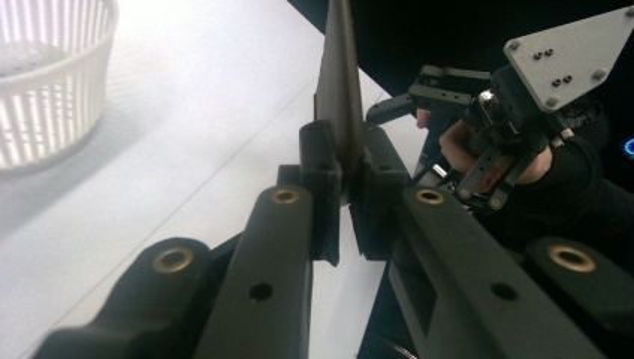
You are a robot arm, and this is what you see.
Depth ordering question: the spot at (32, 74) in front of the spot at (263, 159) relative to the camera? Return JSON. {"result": true}
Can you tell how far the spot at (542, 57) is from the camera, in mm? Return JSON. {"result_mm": 213}
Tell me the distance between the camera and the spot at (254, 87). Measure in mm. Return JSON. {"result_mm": 384}
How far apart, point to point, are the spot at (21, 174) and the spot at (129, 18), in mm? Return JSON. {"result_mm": 197}
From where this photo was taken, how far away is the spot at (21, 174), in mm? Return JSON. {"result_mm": 217}
